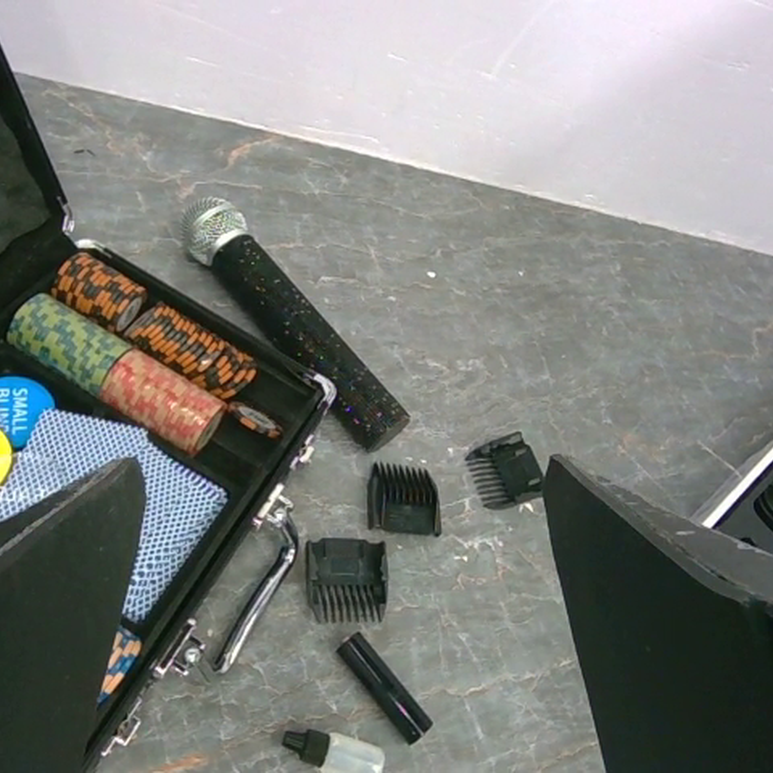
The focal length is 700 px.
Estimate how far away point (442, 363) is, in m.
0.564
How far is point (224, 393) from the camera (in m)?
0.446
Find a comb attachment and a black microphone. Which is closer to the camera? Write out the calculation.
Comb attachment: at (343, 562), depth ≈ 42.9 cm
Black microphone: at (219, 245), depth ≈ 51.0 cm
Depths: 42.9 < 51.0
Answer: comb attachment
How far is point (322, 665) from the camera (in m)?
0.402
